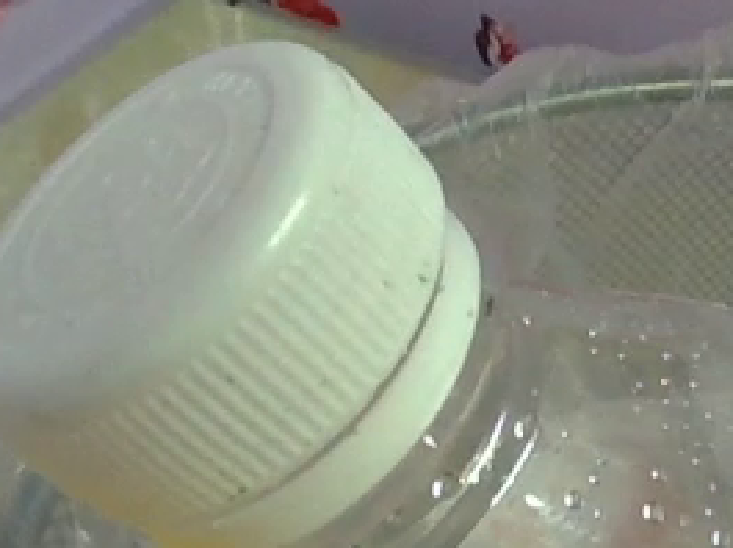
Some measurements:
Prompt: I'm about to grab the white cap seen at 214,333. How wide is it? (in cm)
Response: I'd put it at 3 cm.

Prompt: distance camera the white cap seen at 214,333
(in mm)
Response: Depth: 65 mm.

